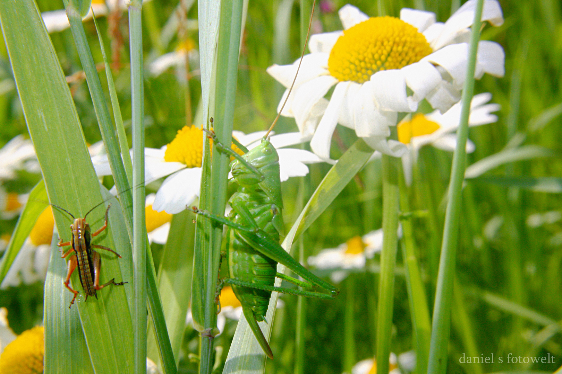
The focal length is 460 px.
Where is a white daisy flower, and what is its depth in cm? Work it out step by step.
Pixel: (192, 157)
Edges: (97, 174), (316, 156)
Apparent size = √((316 - 97)² + (174 - 156)²) = 220 px
Actual size ≈ 4.5 cm
Distance from the camera = focal length · actual size / apparent size = 460 · 4.5 / 220 = 9.4 cm
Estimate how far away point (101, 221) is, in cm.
6.9
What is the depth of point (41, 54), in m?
0.063
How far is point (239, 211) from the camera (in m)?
0.079
